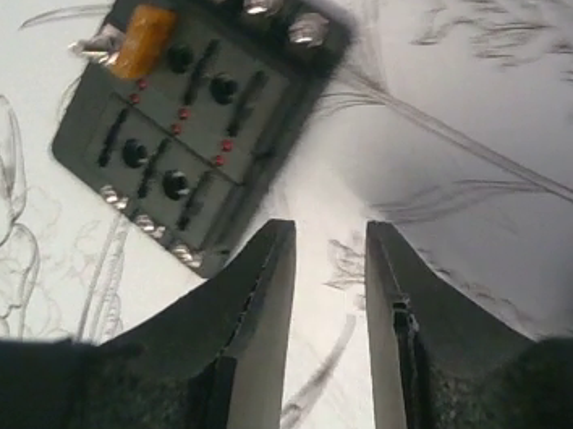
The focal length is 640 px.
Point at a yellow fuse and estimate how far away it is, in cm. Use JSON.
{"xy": [151, 25], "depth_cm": 15.7}
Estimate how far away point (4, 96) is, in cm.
21.4
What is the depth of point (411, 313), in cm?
9.1
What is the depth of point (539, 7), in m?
0.15
